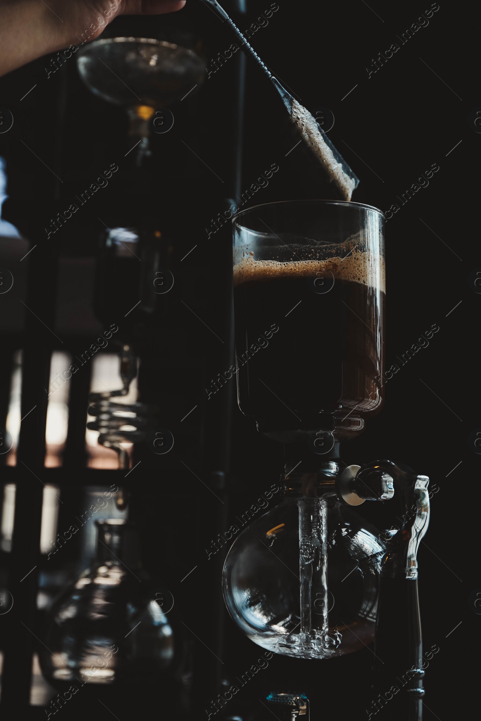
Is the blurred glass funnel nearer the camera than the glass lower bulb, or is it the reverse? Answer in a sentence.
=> The glass lower bulb is the nearer one.
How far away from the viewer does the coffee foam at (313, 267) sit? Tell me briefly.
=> 24.8 inches, roughly.
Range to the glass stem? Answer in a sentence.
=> It's roughly 24.3 inches from the lens.
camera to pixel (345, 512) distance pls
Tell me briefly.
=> 25.1 inches.
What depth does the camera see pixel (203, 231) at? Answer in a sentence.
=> Its depth is about 37.1 inches.
